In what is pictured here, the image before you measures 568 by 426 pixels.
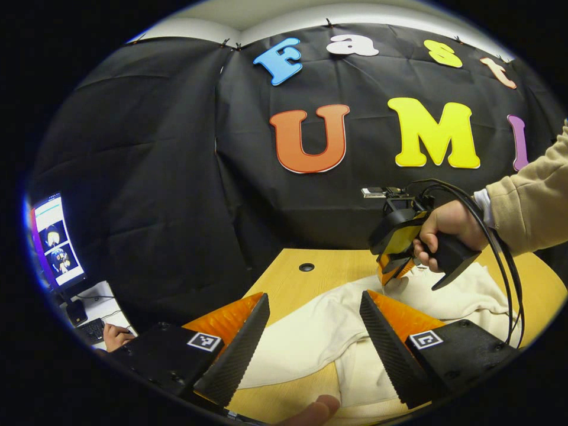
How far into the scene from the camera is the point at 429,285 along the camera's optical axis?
1.078 feet

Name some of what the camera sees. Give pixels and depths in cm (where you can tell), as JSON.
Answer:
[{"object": "beige sleeve", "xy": [537, 201]}, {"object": "garment", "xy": [306, 337], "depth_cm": 30.0}, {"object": "monitor", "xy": [55, 239]}]

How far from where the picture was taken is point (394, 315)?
88 mm

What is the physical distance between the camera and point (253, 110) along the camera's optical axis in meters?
0.693

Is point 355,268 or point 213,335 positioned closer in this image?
point 213,335

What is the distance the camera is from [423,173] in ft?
1.627

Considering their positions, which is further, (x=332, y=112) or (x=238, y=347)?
(x=332, y=112)

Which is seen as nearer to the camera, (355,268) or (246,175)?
(355,268)

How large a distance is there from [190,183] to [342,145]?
61.6 centimetres

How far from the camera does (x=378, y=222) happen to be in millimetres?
606

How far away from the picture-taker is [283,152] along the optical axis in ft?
2.273

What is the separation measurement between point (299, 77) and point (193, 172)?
624 millimetres

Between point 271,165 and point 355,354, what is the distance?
716 millimetres

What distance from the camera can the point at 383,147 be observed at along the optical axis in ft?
1.766

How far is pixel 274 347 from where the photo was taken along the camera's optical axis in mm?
285

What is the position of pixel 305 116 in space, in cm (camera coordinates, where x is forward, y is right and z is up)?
(63.2, 6.4, 41.5)

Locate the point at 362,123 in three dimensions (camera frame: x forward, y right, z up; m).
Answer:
(0.553, 0.259, 0.362)

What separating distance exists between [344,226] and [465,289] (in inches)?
18.90
